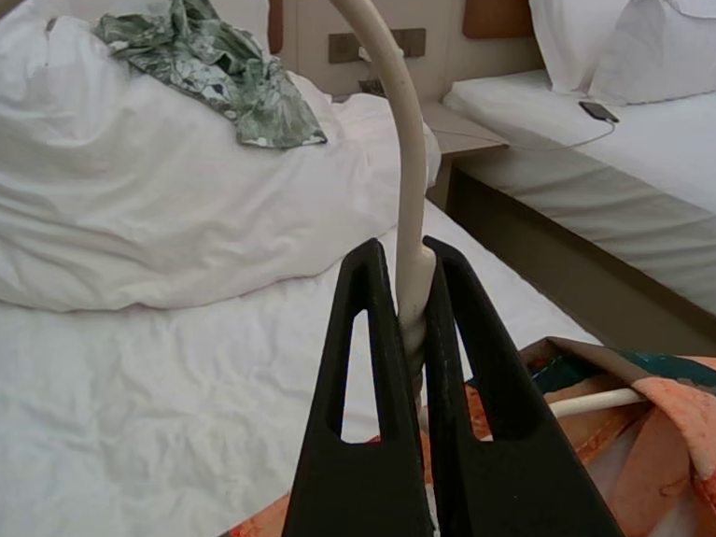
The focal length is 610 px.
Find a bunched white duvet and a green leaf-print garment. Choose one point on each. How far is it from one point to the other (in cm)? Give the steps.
Bunched white duvet: pixel (78, 195), depth ≈ 88.1 cm
Green leaf-print garment: pixel (217, 64), depth ≈ 95.2 cm
Gap across the image ≈ 28.5 cm
Depth gap = 95.2 - 88.1 = 7.1 cm
Straight-line distance = √(gap across the image² + depth gap²) = √(28.5² + 7.1²) = 29.4 cm
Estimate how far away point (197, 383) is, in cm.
80.7
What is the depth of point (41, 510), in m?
0.642
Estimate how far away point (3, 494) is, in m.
0.657
